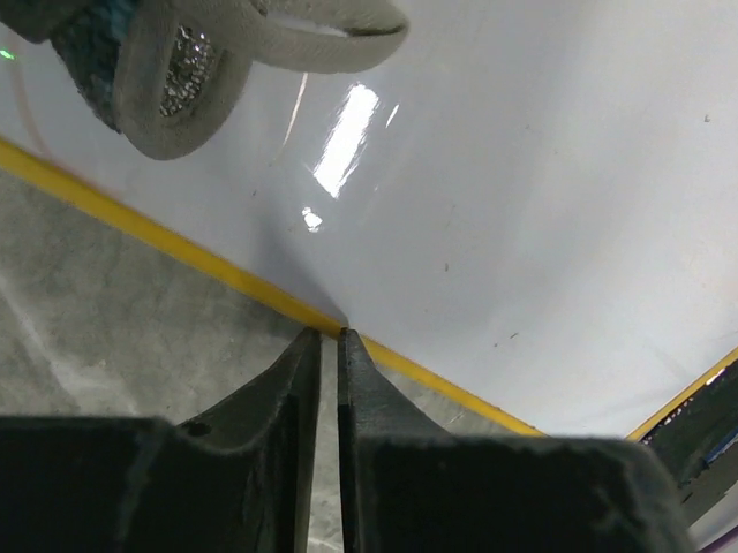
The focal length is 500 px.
Report the depth value at the point at (401,430).
(a) 37 cm
(b) 81 cm
(c) 17 cm
(d) 8 cm
Answer: (d) 8 cm
Report the depth value at the point at (575,327).
(a) 19 cm
(b) 9 cm
(c) 6 cm
(d) 13 cm
Answer: (a) 19 cm
Report the depth value at the point at (414,91).
(a) 47 cm
(b) 24 cm
(c) 12 cm
Answer: (c) 12 cm
